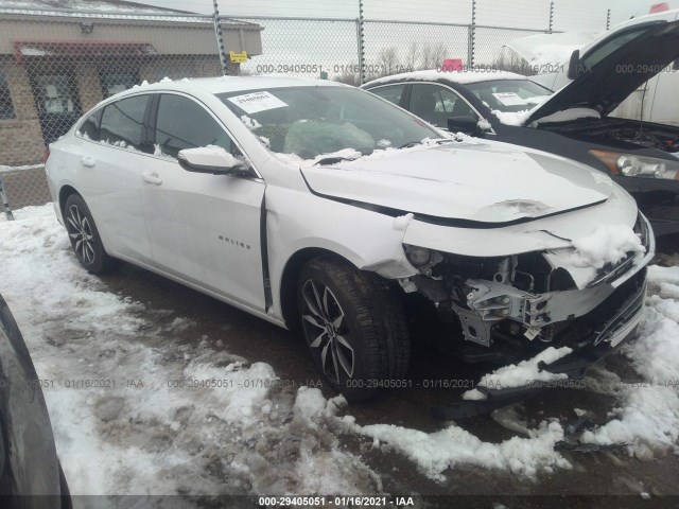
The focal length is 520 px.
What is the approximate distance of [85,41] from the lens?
1386 centimetres

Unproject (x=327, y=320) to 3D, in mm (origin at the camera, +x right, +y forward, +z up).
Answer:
(-62, 2664, -339)

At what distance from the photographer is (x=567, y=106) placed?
15.0 ft

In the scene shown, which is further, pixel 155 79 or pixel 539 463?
pixel 155 79

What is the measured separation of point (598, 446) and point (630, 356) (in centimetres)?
88

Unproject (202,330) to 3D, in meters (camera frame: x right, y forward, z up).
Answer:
(-0.95, 3.58, -0.52)

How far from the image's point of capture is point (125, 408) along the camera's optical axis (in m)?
2.75

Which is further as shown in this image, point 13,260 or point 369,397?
point 13,260

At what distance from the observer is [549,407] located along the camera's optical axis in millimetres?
2596

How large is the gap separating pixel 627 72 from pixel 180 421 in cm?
452

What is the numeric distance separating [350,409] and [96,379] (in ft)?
5.01

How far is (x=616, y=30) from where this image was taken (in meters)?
4.06

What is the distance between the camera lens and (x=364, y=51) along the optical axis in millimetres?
9023

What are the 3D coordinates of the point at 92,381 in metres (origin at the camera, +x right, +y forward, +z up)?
(-1.42, 3.01, -0.73)

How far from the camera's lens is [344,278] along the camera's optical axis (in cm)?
246

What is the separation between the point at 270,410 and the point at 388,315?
0.82 m

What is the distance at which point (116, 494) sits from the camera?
2186 millimetres

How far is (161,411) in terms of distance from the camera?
2.71 meters

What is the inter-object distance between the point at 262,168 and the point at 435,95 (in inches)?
129

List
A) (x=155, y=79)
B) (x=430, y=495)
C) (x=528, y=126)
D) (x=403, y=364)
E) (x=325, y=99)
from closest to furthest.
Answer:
(x=430, y=495) → (x=403, y=364) → (x=325, y=99) → (x=528, y=126) → (x=155, y=79)

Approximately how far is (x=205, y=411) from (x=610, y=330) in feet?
6.61

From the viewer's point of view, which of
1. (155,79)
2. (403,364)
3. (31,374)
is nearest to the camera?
(31,374)

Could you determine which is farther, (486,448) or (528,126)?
(528,126)
